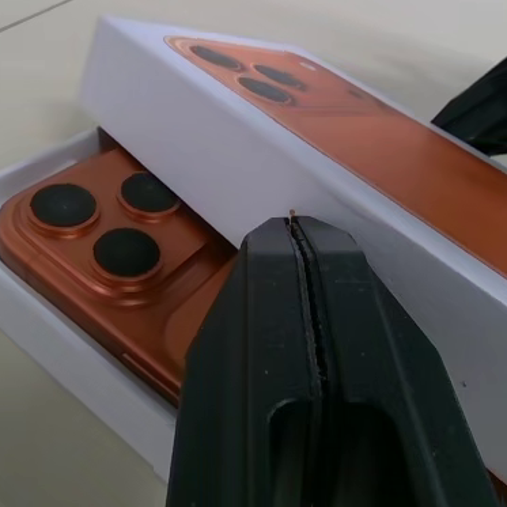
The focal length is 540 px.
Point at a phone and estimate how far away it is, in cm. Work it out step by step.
Position in the image: (110, 253)
Opposite edges: (75, 322), (178, 198)
Apparent span = √((178 − 75)² + (322 − 198)²) = 161 px
Real span ≈ 3.6 cm
Depth = focal length × real span / apparent span = 540 × 3.6 / 161 = 12.1 cm
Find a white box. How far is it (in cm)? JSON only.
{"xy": [10, 282], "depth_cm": 11.3}
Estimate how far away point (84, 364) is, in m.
0.105
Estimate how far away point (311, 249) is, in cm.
8.0
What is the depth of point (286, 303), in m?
0.067
